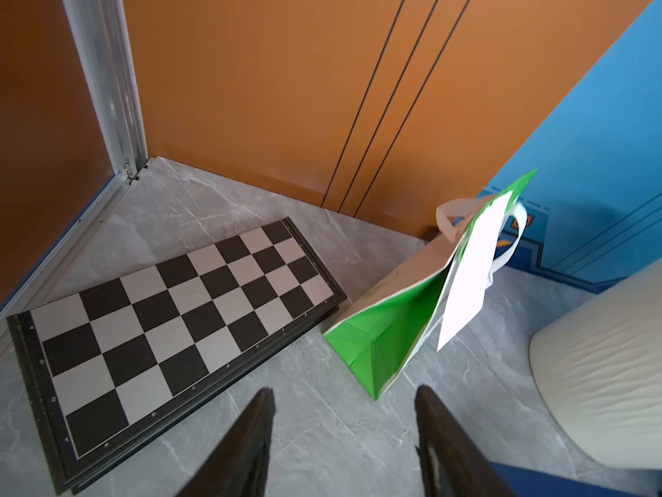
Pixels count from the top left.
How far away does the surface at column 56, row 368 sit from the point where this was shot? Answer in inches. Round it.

about 11 inches

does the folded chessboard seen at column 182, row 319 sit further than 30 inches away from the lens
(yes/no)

no

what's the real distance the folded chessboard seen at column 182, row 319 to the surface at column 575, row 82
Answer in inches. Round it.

about 23 inches

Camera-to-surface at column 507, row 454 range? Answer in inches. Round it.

about 15 inches

